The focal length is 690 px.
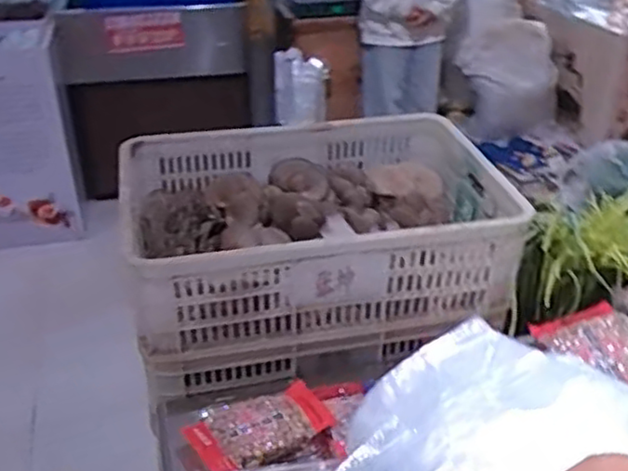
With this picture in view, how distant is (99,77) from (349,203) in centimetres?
158.2

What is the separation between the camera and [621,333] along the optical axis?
38.00 inches

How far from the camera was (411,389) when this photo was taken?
678 millimetres

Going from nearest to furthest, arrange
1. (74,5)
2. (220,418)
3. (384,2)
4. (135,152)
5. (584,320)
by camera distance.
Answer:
1. (220,418)
2. (584,320)
3. (135,152)
4. (74,5)
5. (384,2)

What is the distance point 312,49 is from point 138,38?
66.4 cm

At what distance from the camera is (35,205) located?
2.42 m

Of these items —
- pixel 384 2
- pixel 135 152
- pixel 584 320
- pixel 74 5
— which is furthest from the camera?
pixel 384 2

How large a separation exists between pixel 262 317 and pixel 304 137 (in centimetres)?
39.4

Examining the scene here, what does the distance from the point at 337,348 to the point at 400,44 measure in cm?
180.3

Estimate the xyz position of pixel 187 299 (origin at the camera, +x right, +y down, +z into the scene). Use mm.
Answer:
(-172, 87, 941)

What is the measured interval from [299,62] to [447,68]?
623 mm

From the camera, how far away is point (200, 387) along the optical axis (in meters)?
1.02

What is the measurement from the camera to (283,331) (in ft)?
3.30

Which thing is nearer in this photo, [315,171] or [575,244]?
[575,244]

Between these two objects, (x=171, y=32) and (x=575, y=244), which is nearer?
(x=575, y=244)

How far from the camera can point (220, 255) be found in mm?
921

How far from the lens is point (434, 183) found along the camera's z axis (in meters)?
1.24

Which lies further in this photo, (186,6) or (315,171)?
(186,6)

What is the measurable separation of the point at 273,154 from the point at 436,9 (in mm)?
1605

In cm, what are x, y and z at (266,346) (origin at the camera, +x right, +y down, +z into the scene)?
(-7.0, 16.4, 101.2)

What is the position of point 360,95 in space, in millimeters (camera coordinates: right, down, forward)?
(183, -552, 2739)

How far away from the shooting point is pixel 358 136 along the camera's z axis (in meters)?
1.26

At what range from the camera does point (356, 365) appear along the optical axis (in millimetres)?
1060
